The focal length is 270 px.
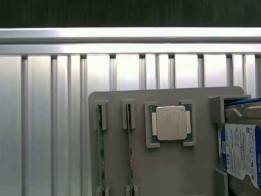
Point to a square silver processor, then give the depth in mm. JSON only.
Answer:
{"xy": [172, 123], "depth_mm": 343}

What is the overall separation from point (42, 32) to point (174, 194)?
0.279m

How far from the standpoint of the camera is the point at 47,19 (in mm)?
1211

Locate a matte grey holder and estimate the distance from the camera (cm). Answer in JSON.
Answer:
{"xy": [187, 174], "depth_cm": 35.1}

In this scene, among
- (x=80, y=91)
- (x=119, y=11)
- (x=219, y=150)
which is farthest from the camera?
(x=119, y=11)

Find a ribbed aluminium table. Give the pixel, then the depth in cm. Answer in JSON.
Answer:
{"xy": [16, 149], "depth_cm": 35.6}

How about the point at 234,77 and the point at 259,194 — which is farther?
the point at 234,77

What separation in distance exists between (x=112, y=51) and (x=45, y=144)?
155 mm

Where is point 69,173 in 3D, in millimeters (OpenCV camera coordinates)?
(-82, 101, 356)

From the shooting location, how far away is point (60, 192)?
0.354 meters

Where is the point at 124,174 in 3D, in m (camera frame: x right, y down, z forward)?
(-0.009, 0.099, 0.348)

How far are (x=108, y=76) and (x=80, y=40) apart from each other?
63 mm

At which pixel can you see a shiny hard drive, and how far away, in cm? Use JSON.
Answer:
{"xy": [251, 156], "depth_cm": 25.7}

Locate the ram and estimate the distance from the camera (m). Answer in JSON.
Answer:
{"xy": [130, 156], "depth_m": 0.346}

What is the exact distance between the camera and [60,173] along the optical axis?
0.356 meters

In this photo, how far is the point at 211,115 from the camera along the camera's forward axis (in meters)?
0.354

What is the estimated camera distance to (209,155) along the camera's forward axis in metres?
0.354

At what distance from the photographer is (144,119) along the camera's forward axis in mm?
354

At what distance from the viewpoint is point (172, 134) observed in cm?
34.2

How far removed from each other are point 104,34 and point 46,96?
0.114 meters

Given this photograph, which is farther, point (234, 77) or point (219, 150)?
point (234, 77)

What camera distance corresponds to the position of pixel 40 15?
1.212m
